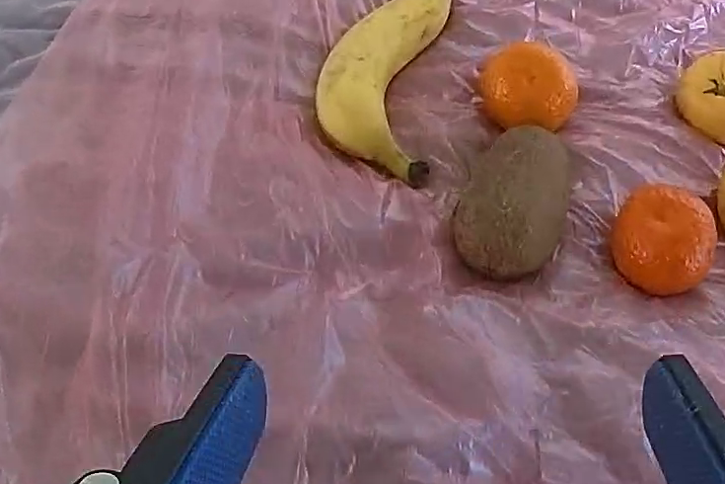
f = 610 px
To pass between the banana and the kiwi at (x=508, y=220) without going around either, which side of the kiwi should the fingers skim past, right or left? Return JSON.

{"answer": "left"}

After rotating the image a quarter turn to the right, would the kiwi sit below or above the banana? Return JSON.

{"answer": "below"}

